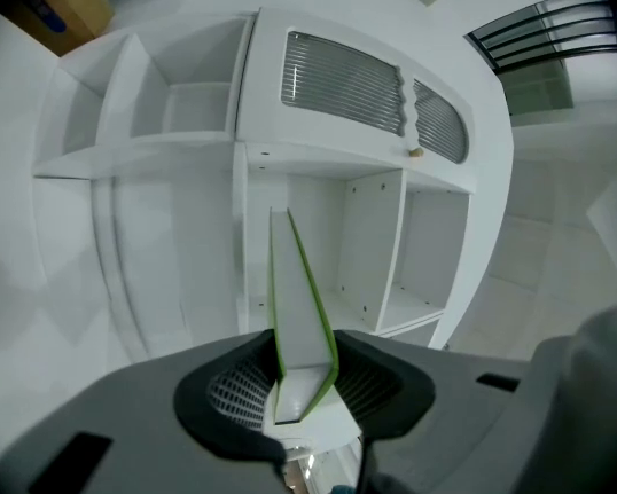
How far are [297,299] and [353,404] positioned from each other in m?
0.068

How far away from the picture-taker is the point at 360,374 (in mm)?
68

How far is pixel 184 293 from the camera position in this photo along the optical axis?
0.469 meters

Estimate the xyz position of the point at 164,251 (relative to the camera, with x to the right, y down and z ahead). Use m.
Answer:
(-0.427, 0.012, 0.426)

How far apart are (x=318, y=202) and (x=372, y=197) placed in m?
0.167

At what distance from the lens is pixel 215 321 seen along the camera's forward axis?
51.8 centimetres

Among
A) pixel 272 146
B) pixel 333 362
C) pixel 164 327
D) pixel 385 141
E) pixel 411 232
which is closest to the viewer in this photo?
pixel 333 362

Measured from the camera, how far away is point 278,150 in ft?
0.888

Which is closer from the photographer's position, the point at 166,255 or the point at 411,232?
the point at 166,255

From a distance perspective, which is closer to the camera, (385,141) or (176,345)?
(385,141)

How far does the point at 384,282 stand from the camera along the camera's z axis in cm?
37.9

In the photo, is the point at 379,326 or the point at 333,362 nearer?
the point at 333,362

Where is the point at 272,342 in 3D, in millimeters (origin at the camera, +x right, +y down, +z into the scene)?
(-20, 54, 90)

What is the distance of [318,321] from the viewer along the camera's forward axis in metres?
0.096

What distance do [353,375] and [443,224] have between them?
631 mm

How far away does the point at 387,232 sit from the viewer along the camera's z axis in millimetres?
372

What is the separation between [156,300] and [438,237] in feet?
3.204

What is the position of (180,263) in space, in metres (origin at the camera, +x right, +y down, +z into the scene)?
(-0.383, 0.047, 0.448)

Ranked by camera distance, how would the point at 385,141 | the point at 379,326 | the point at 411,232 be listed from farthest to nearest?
the point at 411,232 > the point at 379,326 > the point at 385,141

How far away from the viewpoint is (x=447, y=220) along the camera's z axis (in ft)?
1.609

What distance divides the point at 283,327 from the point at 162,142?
1.006 feet

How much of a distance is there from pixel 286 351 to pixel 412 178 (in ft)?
1.518

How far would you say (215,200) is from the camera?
1.453 feet
